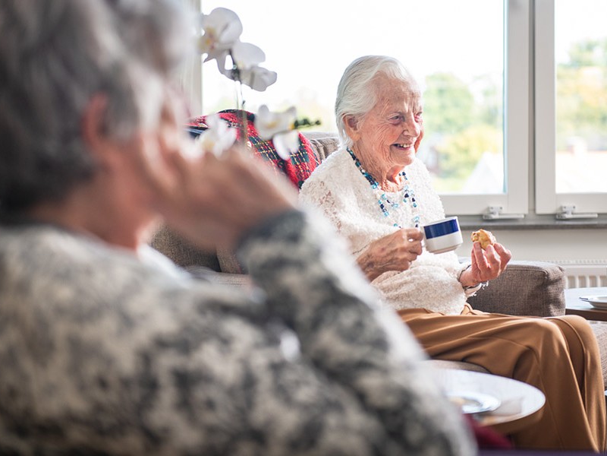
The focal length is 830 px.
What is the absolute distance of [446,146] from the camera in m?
4.03

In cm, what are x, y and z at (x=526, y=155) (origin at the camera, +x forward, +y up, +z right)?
(395, 35, 107)

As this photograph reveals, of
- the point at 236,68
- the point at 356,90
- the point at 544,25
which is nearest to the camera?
the point at 236,68

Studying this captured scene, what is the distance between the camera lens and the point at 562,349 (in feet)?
6.79

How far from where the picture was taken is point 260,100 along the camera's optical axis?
158 inches

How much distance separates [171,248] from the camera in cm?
256

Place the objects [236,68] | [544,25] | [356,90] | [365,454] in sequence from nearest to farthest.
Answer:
[365,454] < [236,68] < [356,90] < [544,25]

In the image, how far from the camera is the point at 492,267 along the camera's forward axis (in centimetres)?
241

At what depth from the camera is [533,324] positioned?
210 cm

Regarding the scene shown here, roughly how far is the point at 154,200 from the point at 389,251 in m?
1.50

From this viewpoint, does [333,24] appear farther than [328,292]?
Yes

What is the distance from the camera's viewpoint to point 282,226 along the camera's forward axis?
69 centimetres

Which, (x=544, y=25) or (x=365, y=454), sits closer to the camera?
(x=365, y=454)

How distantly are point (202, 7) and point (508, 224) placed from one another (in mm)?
1793

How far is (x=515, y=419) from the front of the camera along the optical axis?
1.31m

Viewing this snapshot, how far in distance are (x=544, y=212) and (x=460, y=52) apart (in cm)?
87

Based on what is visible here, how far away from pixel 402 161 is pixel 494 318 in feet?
1.94

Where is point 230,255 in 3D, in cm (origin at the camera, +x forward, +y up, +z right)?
(255, -9, -23)

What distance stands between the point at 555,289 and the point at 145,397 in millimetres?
2302

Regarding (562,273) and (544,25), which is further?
(544,25)

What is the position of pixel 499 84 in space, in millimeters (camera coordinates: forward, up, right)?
(3992, 692, 948)

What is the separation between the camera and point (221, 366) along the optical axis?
2.01 feet

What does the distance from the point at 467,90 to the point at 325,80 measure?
69cm
